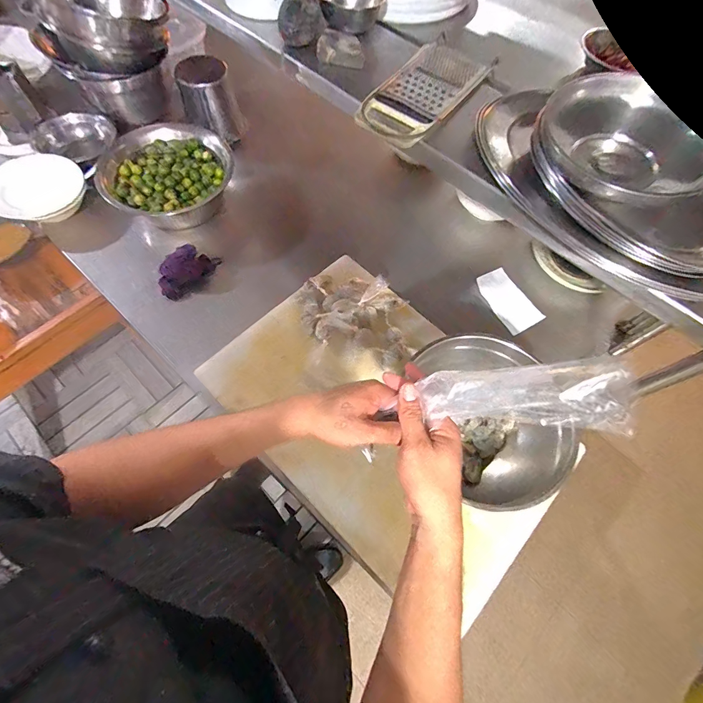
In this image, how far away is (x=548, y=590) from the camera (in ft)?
4.129

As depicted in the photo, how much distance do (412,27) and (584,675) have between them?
1770 mm

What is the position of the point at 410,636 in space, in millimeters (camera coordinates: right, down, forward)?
(50, 242, 310)

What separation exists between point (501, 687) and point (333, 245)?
1430 millimetres

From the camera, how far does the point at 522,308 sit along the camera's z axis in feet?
2.607

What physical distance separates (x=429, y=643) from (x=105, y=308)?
91.0 centimetres

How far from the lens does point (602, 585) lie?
123.2 cm

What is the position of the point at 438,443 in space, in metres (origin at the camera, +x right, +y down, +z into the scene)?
(0.083, 0.088, 0.348)

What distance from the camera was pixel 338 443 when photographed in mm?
370

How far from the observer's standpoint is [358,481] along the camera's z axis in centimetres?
61.1

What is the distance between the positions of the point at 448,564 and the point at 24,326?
965 millimetres

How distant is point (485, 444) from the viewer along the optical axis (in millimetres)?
625

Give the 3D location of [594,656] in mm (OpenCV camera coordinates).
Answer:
(765, 959, 1150)

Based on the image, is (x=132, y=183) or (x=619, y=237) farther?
(x=132, y=183)

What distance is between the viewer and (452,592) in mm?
316

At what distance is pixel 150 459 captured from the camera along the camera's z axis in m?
0.357

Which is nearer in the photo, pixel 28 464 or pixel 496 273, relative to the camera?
pixel 28 464

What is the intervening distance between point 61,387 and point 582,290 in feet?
5.998

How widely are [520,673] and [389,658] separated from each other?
1.218 m

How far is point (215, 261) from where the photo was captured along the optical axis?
31.68 inches

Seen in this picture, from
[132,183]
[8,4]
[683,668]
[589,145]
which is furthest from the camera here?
[683,668]

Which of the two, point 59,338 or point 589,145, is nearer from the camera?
point 589,145

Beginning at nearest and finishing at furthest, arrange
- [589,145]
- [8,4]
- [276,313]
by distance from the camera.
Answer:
[589,145] → [276,313] → [8,4]
